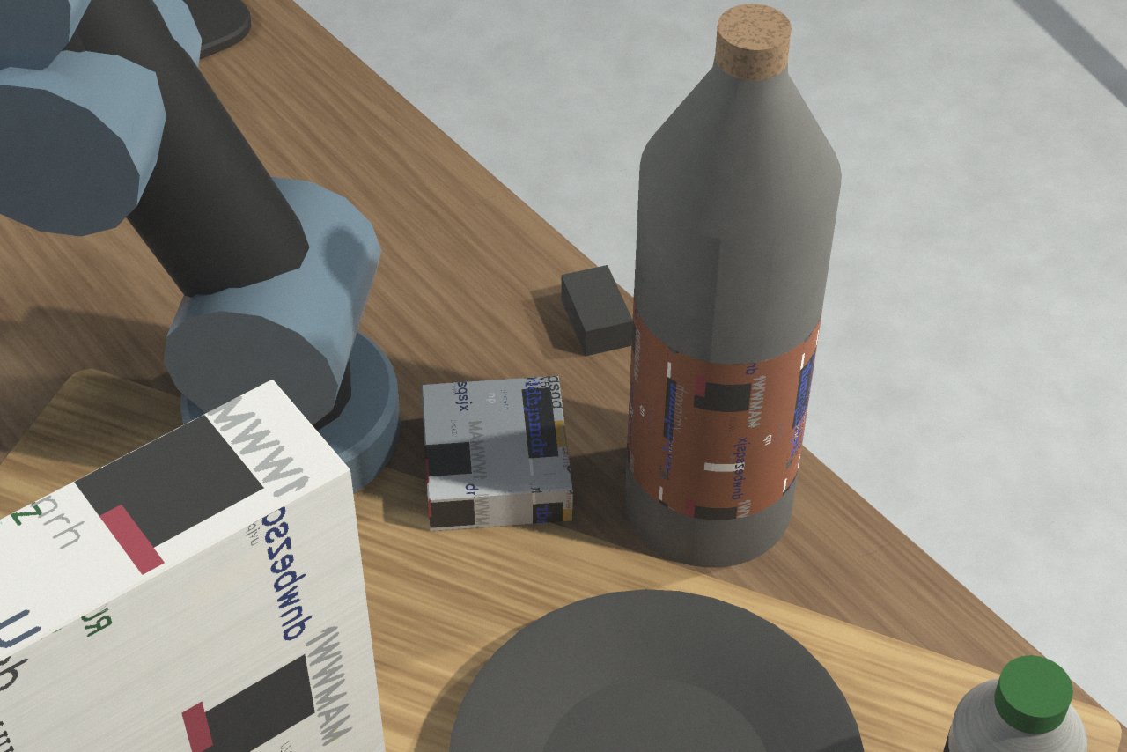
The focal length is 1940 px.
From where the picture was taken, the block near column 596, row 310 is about 1081 millimeters away.
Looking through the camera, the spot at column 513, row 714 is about 916 millimeters away.
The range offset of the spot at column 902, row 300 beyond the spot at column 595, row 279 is 1122 millimeters.
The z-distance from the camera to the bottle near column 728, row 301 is 843 millimeters.
